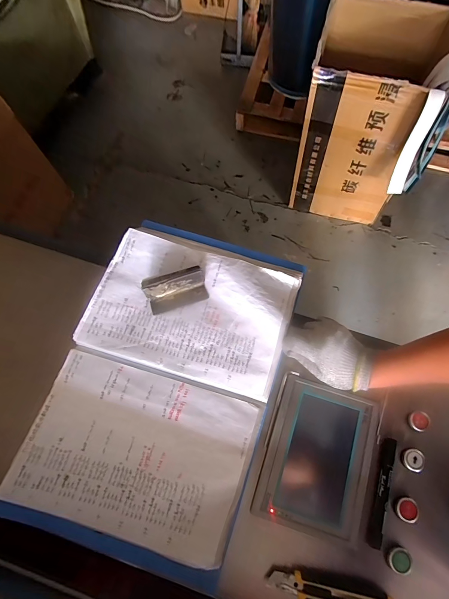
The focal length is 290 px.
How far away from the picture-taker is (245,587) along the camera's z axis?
29.3 centimetres

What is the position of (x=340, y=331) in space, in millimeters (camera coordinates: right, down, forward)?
(167, 49, 392)

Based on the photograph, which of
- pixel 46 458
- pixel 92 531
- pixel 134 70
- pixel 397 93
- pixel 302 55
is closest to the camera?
pixel 92 531

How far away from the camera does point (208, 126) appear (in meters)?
1.65

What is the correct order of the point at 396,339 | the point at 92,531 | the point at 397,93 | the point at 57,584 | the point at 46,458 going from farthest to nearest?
the point at 396,339
the point at 397,93
the point at 46,458
the point at 92,531
the point at 57,584

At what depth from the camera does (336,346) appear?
375 mm

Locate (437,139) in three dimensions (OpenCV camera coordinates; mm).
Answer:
(1007, -724, 1393)

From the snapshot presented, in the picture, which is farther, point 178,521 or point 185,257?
point 185,257

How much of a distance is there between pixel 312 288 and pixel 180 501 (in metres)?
1.03

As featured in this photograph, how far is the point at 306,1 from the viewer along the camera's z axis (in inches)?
49.65

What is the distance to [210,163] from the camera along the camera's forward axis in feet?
5.13

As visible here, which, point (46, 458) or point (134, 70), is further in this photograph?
point (134, 70)

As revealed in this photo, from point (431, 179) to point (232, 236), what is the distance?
106.6cm

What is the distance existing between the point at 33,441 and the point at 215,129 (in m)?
1.63

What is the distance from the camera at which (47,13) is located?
1.51 m

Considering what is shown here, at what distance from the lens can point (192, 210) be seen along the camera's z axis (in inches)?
56.16

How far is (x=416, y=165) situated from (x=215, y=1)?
1.55m

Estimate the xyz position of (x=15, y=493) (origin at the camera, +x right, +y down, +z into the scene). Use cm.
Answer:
(-26.5, 25.3, 35.8)

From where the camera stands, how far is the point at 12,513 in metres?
0.35

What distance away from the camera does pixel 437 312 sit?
3.781 ft

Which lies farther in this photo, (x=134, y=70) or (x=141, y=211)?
(x=134, y=70)

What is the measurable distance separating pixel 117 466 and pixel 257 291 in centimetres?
31.6

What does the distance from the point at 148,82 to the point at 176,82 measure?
0.506 feet
